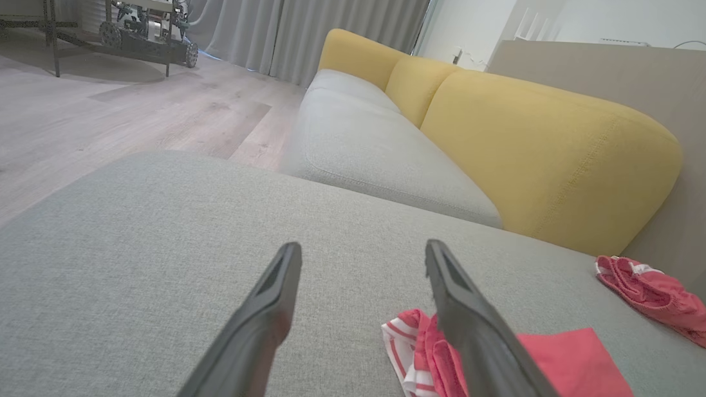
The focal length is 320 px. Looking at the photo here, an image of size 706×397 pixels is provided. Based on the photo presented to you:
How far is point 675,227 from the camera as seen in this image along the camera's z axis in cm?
70.2

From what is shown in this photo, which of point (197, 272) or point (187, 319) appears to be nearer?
point (187, 319)

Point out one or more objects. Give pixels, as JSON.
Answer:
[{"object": "garment", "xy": [567, 377]}]

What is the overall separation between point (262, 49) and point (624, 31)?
3043 millimetres

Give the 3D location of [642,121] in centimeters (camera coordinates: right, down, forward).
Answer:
(65.1, -17.3, 67.5)

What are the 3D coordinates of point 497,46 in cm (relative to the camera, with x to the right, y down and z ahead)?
(81.6, -85.8, 175.1)

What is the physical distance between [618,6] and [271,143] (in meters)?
1.679

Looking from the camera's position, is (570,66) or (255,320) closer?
(255,320)

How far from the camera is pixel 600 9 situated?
134.5 centimetres

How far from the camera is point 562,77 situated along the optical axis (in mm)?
1192

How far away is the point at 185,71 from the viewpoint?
2.395 metres

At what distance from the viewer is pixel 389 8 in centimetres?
324.1

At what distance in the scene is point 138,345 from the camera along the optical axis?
20.6cm

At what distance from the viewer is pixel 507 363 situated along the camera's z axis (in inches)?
2.41

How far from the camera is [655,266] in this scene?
72.5 cm

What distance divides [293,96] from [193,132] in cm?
148.2

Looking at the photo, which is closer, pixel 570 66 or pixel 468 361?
pixel 468 361

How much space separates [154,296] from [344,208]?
0.848 ft
